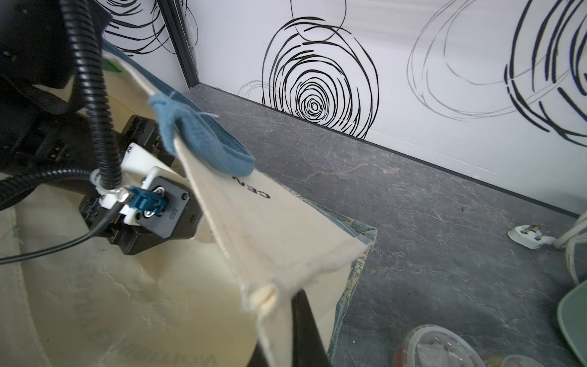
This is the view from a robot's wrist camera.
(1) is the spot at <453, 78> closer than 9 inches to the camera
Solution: No
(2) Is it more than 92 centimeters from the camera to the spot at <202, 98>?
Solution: No
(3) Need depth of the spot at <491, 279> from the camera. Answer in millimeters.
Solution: 288 millimeters
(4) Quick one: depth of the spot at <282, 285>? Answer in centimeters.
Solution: 8.2 centimeters
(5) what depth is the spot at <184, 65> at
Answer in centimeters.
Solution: 64.6 centimeters
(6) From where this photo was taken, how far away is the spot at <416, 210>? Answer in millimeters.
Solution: 358 millimeters
